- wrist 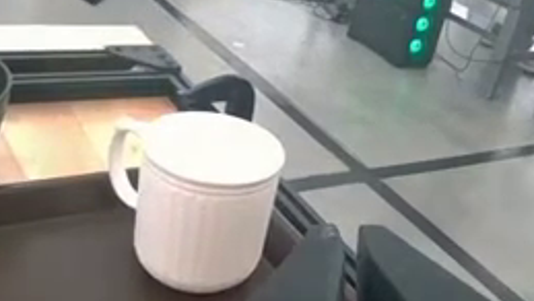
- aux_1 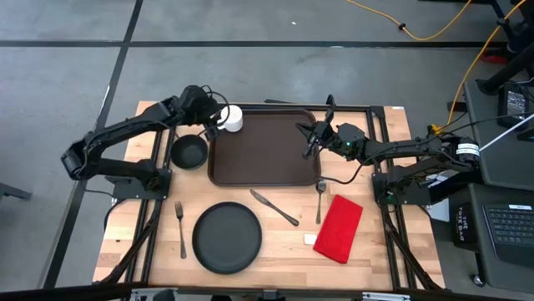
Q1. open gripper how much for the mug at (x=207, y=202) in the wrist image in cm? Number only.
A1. 9.0

